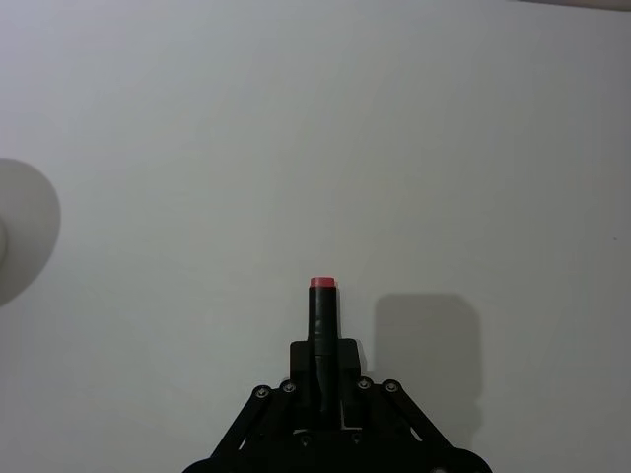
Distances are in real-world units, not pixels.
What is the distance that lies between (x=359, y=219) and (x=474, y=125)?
89 millimetres

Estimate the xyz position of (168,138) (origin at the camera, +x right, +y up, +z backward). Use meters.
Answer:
(-0.084, 0.058, -0.227)

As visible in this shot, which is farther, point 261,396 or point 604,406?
point 604,406

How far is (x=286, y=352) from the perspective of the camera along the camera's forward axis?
191 millimetres

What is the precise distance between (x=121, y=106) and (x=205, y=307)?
13.6cm

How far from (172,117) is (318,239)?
116 mm

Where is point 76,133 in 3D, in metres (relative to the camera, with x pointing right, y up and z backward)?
(-0.141, 0.062, -0.230)

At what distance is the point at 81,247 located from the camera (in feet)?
0.686

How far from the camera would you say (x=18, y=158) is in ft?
0.740

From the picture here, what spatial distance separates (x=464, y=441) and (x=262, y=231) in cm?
14.2

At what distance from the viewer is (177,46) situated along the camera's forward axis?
24.7 centimetres

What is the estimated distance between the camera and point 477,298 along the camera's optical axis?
0.197 metres

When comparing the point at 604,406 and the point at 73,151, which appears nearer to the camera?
the point at 604,406

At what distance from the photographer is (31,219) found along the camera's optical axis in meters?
0.213

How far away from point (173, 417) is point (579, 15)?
13.00 inches

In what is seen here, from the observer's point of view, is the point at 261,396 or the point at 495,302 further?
the point at 495,302

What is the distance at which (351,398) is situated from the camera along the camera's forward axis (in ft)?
0.457

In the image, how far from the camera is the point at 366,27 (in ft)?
0.811

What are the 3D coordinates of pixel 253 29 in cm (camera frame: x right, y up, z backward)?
(-3.8, 13.5, -25.0)

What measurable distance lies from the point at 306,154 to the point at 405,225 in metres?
0.069

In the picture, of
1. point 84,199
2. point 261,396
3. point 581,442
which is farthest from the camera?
point 84,199

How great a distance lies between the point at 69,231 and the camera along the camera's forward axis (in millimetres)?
212

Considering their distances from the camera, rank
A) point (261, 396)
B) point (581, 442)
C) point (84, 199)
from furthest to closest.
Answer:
point (84, 199)
point (581, 442)
point (261, 396)
